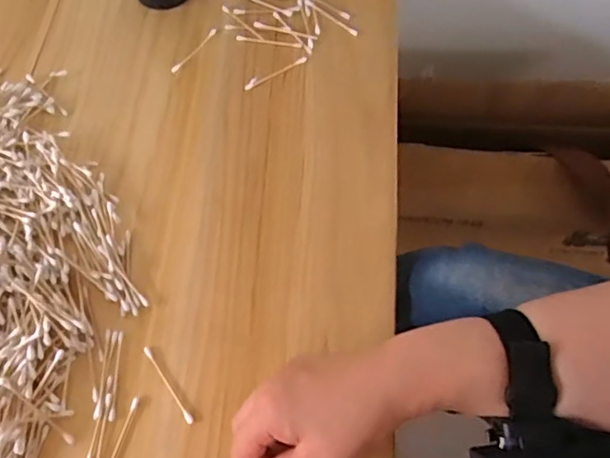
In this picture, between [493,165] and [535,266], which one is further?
[493,165]

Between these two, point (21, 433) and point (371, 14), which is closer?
point (21, 433)

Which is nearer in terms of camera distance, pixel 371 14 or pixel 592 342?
pixel 592 342

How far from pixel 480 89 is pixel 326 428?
0.564 meters

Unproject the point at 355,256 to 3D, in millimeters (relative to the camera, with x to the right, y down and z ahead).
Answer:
(43, 24, 499)

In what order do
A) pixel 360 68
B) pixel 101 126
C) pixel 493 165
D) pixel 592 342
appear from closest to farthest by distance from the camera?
pixel 592 342 < pixel 101 126 < pixel 360 68 < pixel 493 165

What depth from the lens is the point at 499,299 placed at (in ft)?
1.397

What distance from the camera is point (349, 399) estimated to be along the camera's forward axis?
336 mm

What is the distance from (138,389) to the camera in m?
0.430

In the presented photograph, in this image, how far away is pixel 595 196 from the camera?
734mm

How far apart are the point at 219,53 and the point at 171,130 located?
0.111 meters

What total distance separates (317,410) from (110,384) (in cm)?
18.6

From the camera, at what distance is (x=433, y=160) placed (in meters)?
0.742

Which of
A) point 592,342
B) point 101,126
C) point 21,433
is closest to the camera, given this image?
point 592,342

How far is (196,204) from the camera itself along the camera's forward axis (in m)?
0.516

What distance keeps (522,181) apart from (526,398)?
44.0cm

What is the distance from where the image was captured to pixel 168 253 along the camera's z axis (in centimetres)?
49.0

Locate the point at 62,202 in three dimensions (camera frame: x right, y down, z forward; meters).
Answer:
(-0.222, -0.024, 0.492)

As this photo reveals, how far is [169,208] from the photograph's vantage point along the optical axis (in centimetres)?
51.1

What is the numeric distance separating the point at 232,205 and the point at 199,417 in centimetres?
19.2

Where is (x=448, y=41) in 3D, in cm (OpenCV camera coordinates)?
(19.4, -25.7, 80.2)

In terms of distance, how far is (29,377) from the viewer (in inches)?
16.09

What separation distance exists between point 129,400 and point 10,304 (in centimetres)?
12.9
